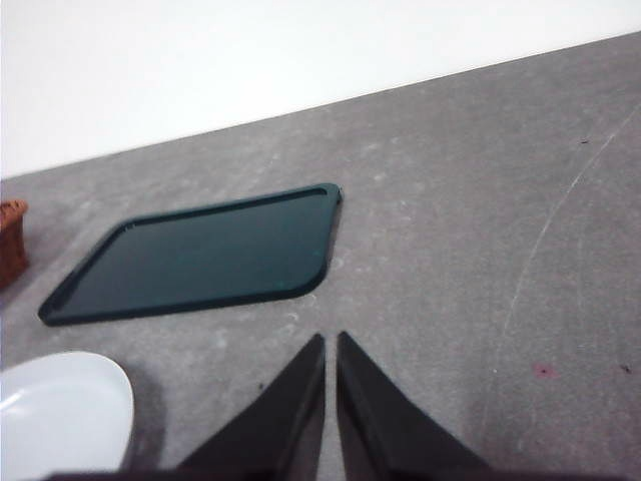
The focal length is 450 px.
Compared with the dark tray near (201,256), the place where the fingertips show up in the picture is lower.
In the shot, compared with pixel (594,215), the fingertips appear lower.
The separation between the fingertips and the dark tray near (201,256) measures 12.5 in.
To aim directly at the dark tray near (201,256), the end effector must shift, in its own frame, down.
